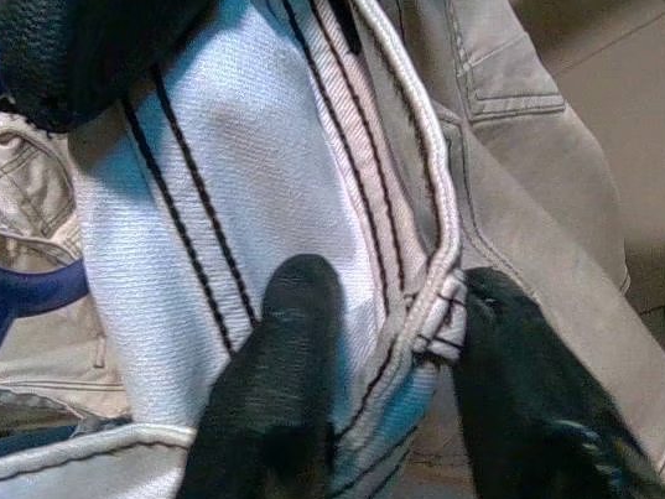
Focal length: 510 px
Question: Which is farther from the spot the photo was taken from, the spot at pixel (328, 73) or the spot at pixel (214, 440)?
Answer: spot at pixel (328, 73)

Question: For this image, determine the depth of the spot at pixel (113, 73). Answer in cm. Number only.
Answer: 8.1

Question: Who's closer to the camera, the spot at pixel (541, 348) or the spot at pixel (294, 285)?
Answer: spot at pixel (541, 348)

Question: The spot at pixel (92, 209) is how far from the camera, in cm? Number only.
Answer: 9.3

Question: So how far away from us is the spot at pixel (528, 316) in this picture, in cm? Number only.
Answer: 7.5

